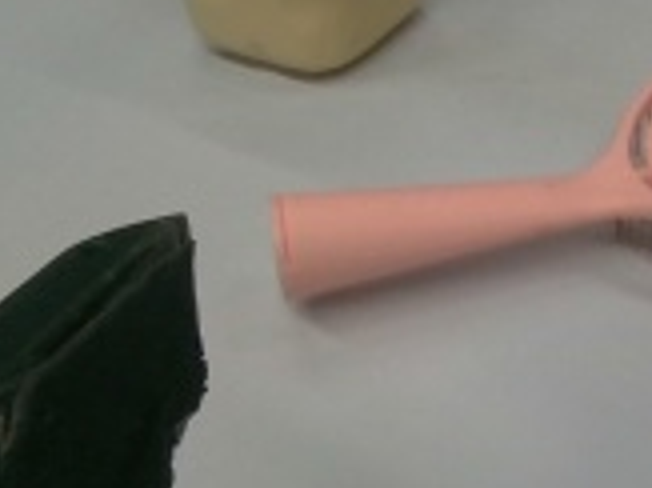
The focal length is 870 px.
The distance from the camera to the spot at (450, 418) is 22.7cm.
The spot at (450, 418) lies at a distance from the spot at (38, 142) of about 21.0cm.
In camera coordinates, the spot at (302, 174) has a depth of 31.5cm.
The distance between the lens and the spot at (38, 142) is 35.7cm.
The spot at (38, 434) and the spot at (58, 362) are 0.5cm apart.
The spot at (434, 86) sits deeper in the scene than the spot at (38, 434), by 27.6cm.
